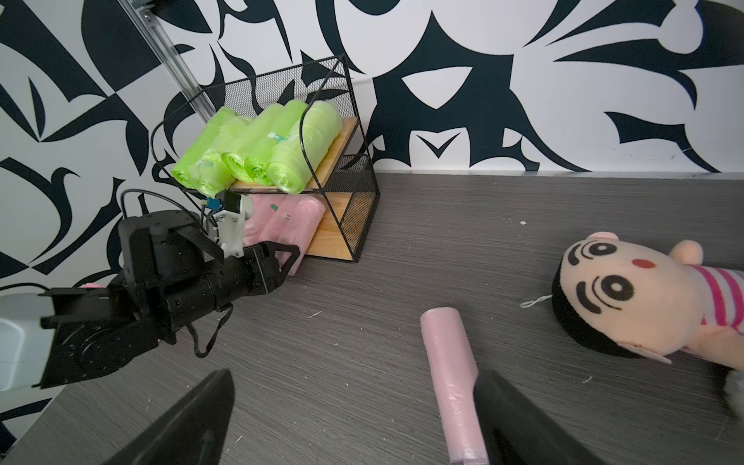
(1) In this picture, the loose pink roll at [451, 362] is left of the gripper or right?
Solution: right
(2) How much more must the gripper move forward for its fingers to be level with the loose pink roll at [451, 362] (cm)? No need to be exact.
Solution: roughly 13cm
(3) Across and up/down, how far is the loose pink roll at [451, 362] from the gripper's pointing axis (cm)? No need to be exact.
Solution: 10cm to the right, then 15cm down
